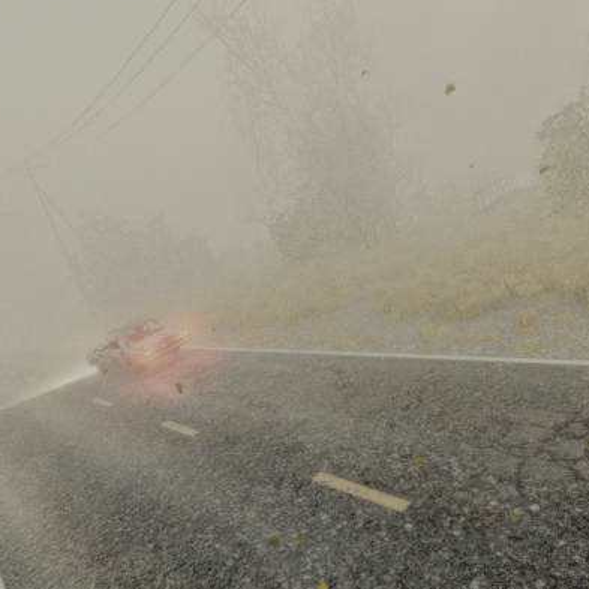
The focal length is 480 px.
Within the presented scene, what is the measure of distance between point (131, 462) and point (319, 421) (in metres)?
3.74

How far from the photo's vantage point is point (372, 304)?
14293 mm

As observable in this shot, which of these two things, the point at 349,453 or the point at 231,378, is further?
the point at 231,378

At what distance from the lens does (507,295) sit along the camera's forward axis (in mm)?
10421

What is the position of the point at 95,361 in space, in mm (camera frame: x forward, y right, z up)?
(16698, -6890, -2414)

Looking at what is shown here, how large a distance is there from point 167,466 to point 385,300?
766 cm

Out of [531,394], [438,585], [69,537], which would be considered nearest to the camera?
[438,585]

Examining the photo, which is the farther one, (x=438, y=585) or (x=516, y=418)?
(x=516, y=418)

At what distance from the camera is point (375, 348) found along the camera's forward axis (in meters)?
10.3

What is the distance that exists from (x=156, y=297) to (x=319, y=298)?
2155 centimetres

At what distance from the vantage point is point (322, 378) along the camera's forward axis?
9.34 m

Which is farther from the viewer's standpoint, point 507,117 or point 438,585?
point 507,117

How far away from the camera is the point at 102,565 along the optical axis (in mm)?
5861

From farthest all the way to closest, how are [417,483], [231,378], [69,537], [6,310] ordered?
1. [6,310]
2. [231,378]
3. [69,537]
4. [417,483]

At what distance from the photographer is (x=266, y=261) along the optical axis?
3172 cm

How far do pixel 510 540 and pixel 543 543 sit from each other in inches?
10.6

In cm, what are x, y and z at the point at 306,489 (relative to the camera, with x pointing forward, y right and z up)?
(579, 15, -248)

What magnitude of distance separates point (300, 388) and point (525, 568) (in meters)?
5.86
